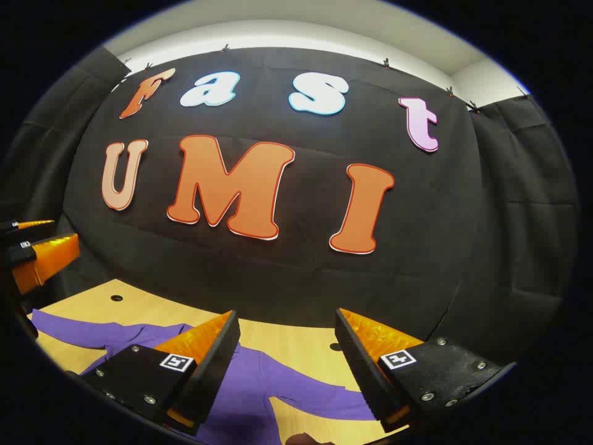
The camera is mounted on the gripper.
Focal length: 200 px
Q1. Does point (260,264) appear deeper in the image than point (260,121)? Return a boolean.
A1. True

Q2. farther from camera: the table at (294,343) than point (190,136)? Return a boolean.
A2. True

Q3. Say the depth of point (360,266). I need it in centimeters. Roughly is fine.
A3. 61

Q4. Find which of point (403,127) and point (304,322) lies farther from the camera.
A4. point (304,322)

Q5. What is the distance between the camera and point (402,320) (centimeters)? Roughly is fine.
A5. 66

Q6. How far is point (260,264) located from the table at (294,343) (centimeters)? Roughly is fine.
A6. 33

